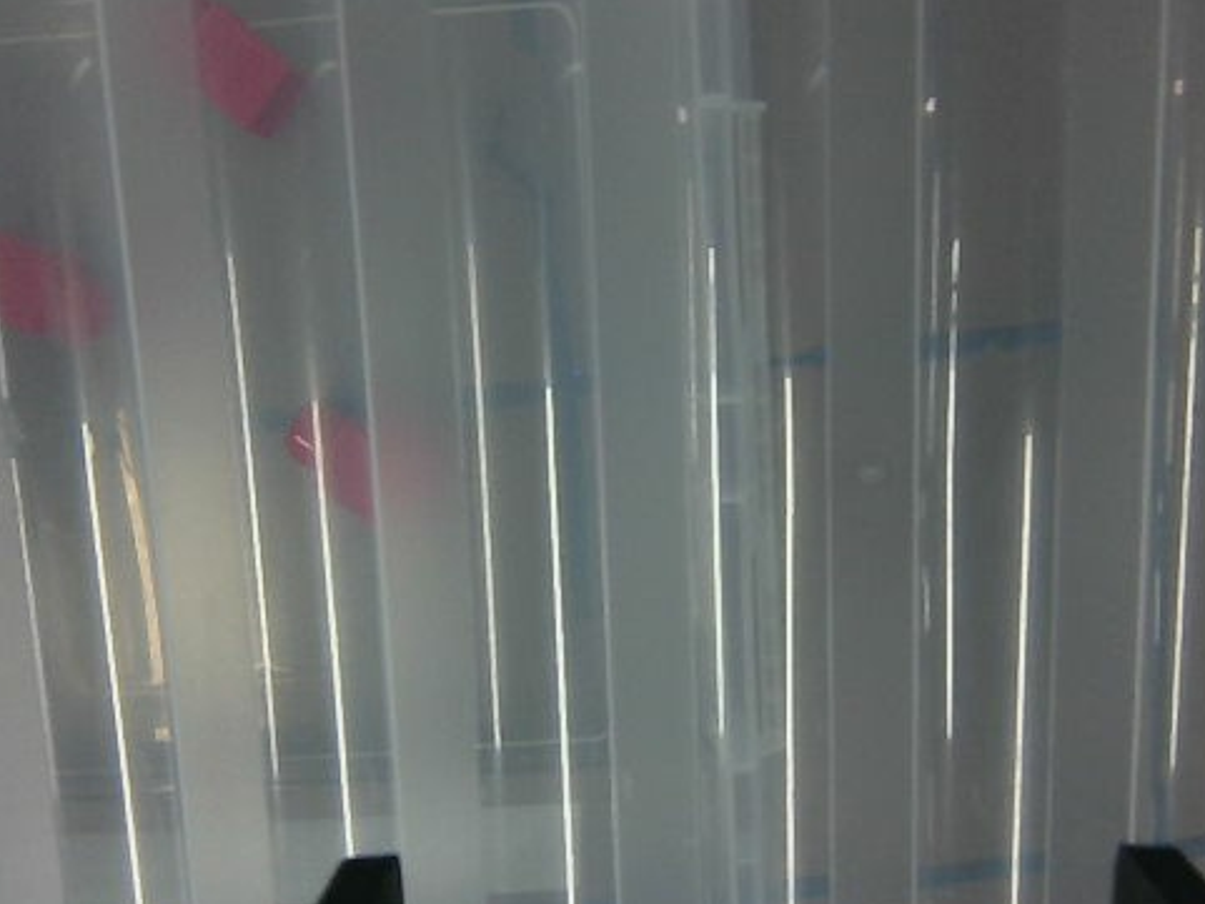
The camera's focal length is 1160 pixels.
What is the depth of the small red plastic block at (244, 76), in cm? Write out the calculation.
Physical size ≈ 3.1 cm
Edge pixels: (196, 32), (286, 115)
Size in the image = sqrt((286 - 196)^2 + (115 - 32)^2) = 122 px
Depth = focal length * physical size / size in the image = 1160 * 3.1 / 122 = 29.5 cm
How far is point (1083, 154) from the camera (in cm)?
30.2
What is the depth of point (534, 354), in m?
0.312
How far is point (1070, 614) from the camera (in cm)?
32.3
